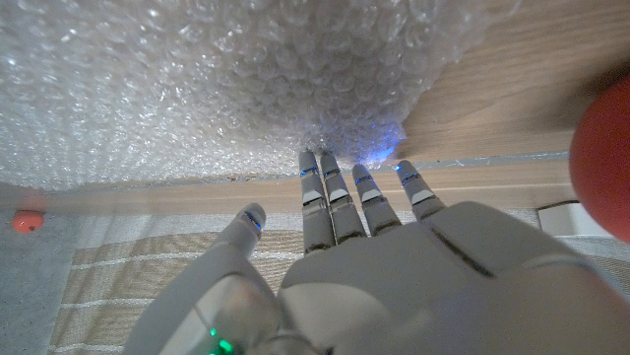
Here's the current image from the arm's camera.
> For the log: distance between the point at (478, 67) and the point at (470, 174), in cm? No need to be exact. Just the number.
16
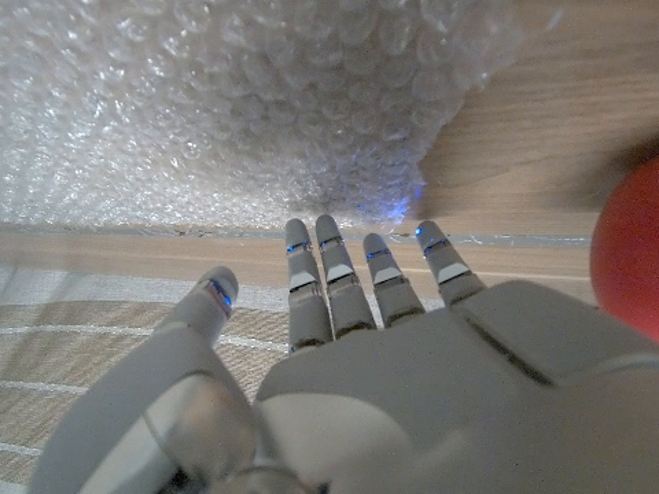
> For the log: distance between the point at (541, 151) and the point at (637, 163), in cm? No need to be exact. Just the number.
4
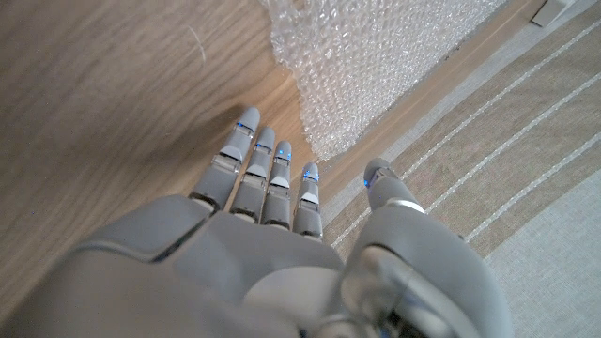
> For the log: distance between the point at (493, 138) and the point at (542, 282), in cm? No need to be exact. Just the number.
34
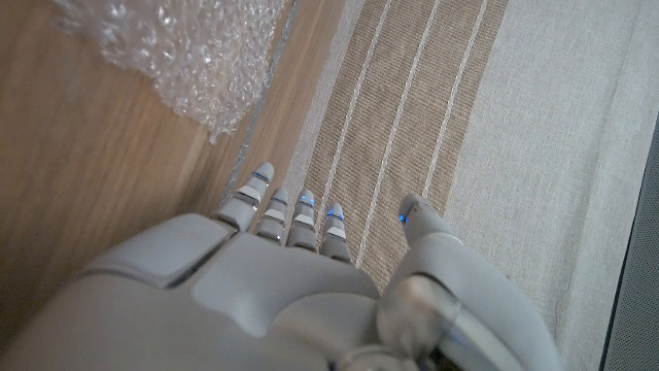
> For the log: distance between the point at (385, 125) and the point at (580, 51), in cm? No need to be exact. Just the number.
52
